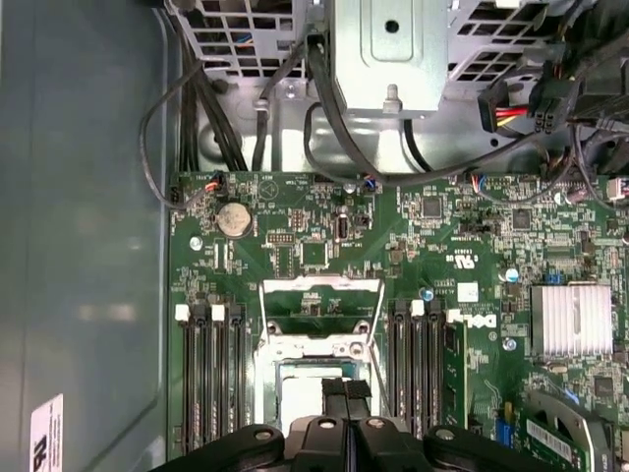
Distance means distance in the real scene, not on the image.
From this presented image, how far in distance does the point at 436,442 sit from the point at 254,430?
0.163 ft

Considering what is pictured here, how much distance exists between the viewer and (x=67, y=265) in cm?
13.9

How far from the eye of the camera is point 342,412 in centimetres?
12.8

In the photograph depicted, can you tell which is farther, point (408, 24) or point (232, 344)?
point (232, 344)

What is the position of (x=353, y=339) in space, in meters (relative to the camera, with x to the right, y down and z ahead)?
(0.023, 0.060, 0.235)

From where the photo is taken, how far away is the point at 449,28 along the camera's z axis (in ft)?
0.634

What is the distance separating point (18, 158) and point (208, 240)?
0.420ft

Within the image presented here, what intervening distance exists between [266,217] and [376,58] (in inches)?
4.49

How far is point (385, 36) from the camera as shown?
16.3cm

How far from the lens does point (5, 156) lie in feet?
0.359

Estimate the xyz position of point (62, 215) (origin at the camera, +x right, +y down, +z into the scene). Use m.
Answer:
(-0.089, -0.009, 0.135)

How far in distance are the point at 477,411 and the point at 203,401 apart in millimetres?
168

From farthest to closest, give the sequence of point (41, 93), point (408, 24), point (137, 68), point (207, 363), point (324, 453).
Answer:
point (207, 363)
point (137, 68)
point (408, 24)
point (41, 93)
point (324, 453)

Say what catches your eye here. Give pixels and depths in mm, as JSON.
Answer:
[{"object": "finned heatsink", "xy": [570, 320], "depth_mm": 234}, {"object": "cpu cover", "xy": [320, 346], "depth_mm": 232}]

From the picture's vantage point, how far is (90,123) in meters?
0.155

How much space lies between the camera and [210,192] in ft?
0.785

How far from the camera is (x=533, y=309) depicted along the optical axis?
0.240 metres

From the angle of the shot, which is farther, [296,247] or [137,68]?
[296,247]
